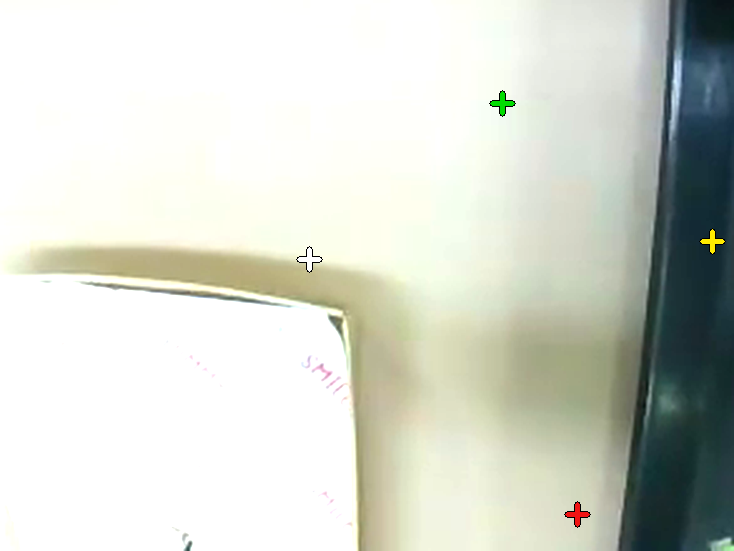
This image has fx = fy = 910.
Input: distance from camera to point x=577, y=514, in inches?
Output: 10.3 inches
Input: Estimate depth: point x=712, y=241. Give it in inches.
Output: 8.6 inches
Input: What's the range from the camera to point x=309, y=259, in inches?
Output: 10.6 inches
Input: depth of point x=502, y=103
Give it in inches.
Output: 9.4 inches
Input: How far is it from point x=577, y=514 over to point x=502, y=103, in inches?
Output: 4.8 inches
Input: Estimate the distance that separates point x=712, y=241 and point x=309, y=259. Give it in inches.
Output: 4.5 inches
